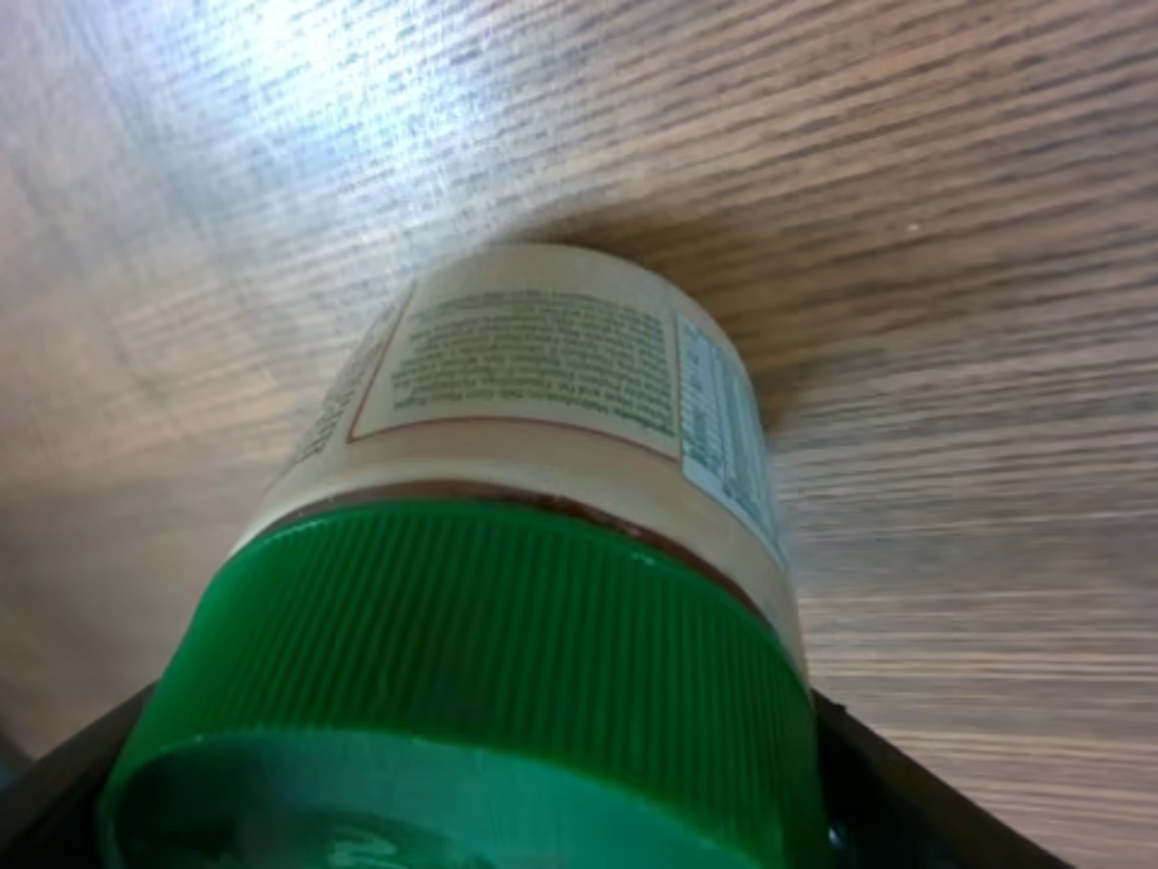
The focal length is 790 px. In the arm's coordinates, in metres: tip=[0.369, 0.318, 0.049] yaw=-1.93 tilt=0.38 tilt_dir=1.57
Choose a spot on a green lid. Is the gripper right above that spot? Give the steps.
Green lid: at (471, 691)
Spot straight below the gripper: (604, 452)
Offset right in the picture: about 0.009 m, after correcting for the viewing angle (in raw pixels, the point is left of the landing spot)
Offset up in the picture: about 0.034 m, after correcting for the viewing angle (in raw pixels, the point is below the landing spot)
Picture right, in the arm's axes = (cos(yaw), sin(yaw)) = (cos(-1.93), sin(-1.93)) = (-0.352, -0.936)
Picture up, in the arm's axes = (-sin(yaw), cos(yaw)) = (0.936, -0.352)
Move = offset right * picture right + offset up * picture up = 0.009 * (-0.352, -0.936) + 0.034 * (0.936, -0.352) = (0.029, -0.020) m
Target = tip + move = (0.369, 0.318) + (0.029, -0.020) = (0.398, 0.298) m
Distance to move = sqrt(0.029^2 + (-0.020)^2) = 0.035 m
Lined up (within 0.02 m)? 0.035 >= 0.02, so no
